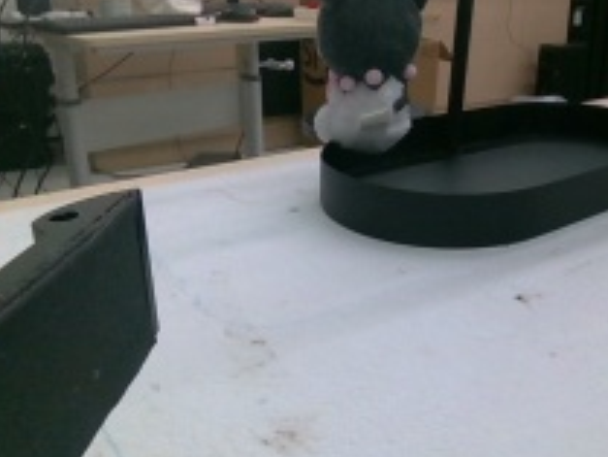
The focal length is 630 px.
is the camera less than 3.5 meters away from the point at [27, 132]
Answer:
Yes.
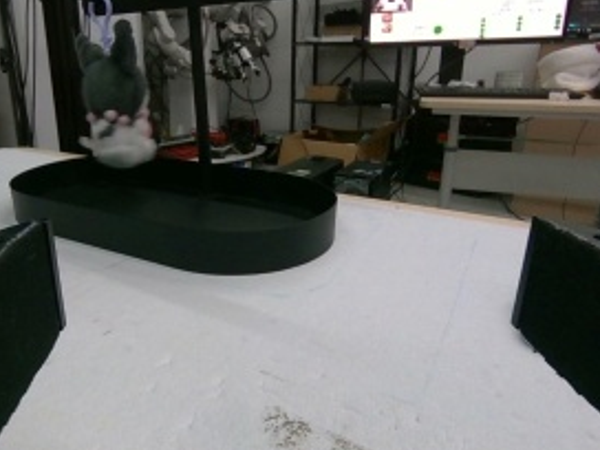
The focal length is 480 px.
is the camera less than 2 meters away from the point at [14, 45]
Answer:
Yes.
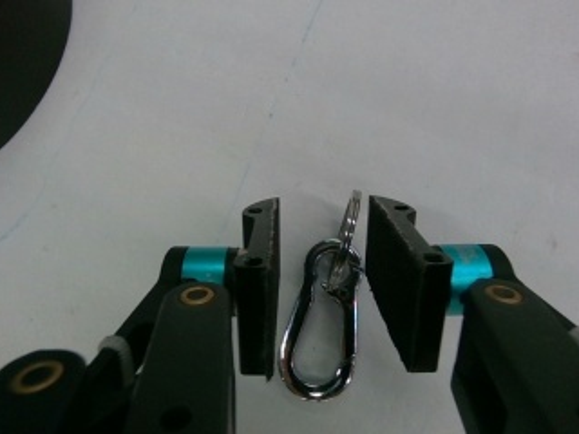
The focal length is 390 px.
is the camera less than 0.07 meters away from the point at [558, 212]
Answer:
No.
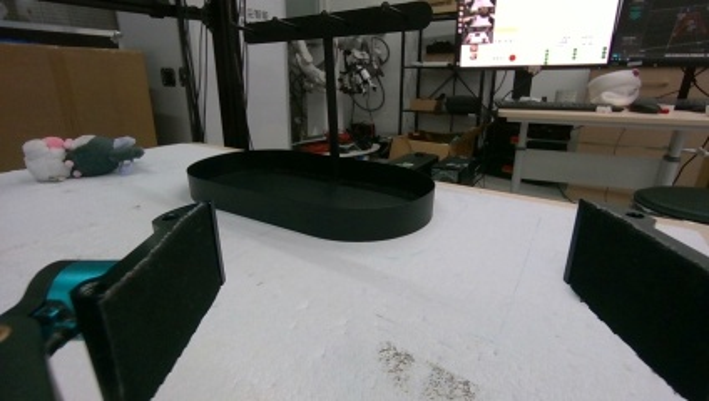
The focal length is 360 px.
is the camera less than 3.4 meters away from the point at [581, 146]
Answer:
Yes.
